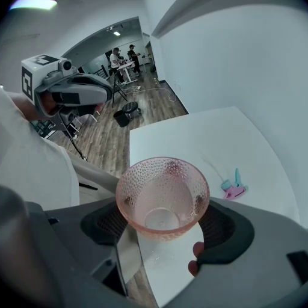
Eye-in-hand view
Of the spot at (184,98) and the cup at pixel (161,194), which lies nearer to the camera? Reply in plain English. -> Between the spot at (184,98) and the cup at pixel (161,194), the lens is nearest to the cup at pixel (161,194).
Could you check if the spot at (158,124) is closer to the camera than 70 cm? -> yes
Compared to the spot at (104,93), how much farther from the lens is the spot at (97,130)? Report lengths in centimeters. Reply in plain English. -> Compared with the spot at (104,93), the spot at (97,130) is farther from the lens by 188.7 cm.
